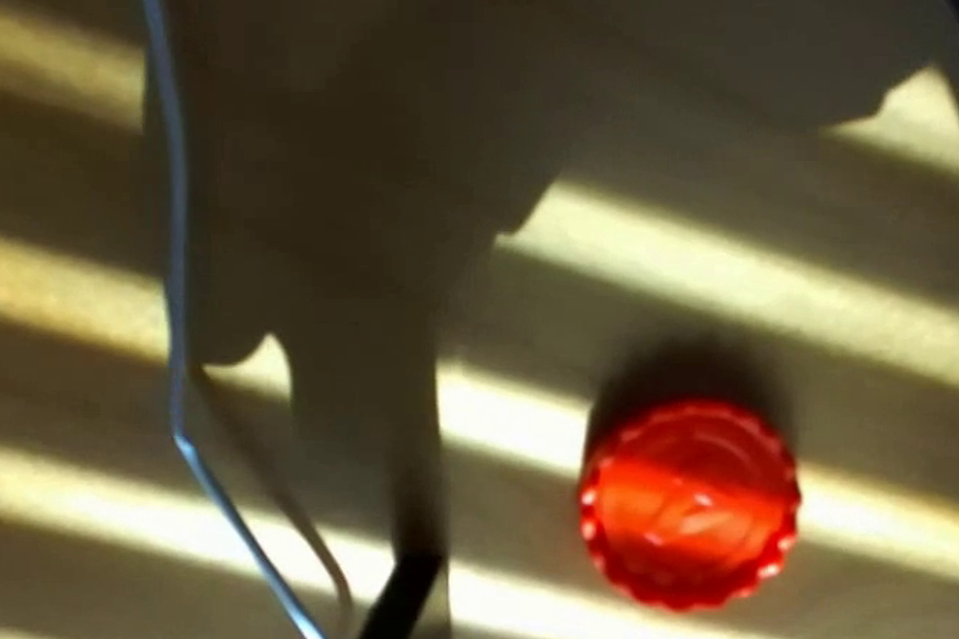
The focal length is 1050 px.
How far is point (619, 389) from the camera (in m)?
0.147
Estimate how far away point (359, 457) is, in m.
0.146
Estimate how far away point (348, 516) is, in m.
0.149
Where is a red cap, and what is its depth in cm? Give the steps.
Position in the image: (688, 496)
Opposite edges: (580, 505), (797, 505)
Apparent size = 797 - 580 = 217 px
Physical size ≈ 3.0 cm
Depth = focal length × physical size / apparent size = 1050 × 3.0 / 217 = 14.5 cm
